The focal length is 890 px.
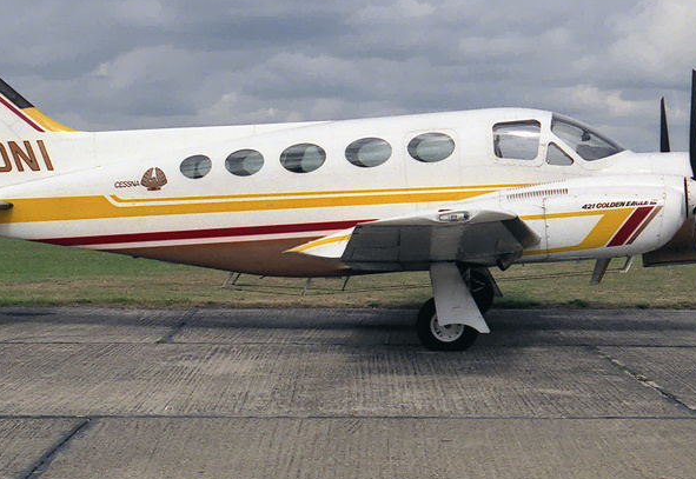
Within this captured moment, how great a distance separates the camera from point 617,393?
26.6 feet

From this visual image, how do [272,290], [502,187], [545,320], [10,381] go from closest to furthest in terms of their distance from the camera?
1. [10,381]
2. [502,187]
3. [545,320]
4. [272,290]

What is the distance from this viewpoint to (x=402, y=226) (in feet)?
30.5

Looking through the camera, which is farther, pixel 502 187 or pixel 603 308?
pixel 603 308

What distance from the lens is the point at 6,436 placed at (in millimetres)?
6760

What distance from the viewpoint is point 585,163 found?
10834 mm

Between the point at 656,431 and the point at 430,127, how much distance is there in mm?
5350

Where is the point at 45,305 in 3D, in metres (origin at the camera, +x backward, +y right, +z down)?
(-14.80, -5.04, 1.10)

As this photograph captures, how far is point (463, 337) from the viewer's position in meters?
10.1

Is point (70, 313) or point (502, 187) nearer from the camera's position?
point (502, 187)

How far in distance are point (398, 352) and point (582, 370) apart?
84.7 inches

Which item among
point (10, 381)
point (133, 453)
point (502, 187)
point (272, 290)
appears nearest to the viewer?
point (133, 453)

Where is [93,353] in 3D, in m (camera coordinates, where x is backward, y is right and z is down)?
(-10.27, -2.94, 1.32)

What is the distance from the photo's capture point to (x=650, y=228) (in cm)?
1001

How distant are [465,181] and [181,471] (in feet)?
19.9

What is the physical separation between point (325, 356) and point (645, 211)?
13.0ft

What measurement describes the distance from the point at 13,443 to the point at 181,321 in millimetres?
6339

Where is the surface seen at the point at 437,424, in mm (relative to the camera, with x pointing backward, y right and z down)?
(-7083, 714, 1473)

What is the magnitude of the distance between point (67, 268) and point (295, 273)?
1206cm

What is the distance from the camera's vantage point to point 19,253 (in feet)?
88.3

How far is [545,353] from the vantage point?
1015cm

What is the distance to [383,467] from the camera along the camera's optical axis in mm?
5966

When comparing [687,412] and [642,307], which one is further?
[642,307]
